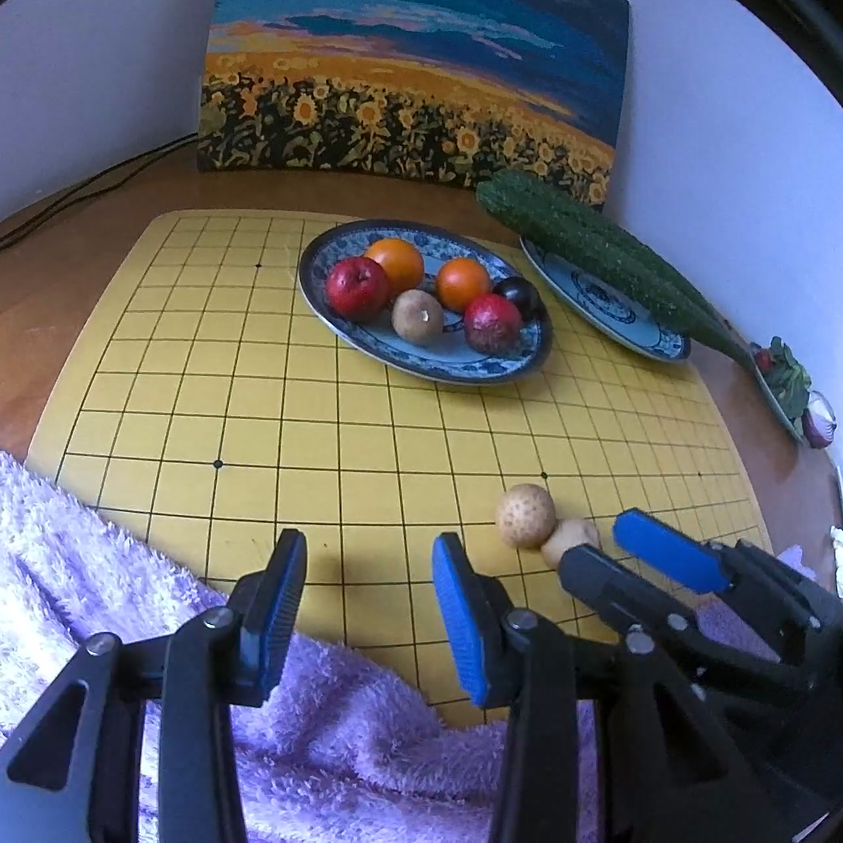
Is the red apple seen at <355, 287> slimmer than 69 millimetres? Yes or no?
yes

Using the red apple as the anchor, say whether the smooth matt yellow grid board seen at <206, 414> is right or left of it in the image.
left

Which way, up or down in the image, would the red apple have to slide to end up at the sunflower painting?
up

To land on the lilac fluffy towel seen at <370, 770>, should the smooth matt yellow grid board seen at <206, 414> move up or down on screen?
down

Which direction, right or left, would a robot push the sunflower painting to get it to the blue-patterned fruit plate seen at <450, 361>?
right

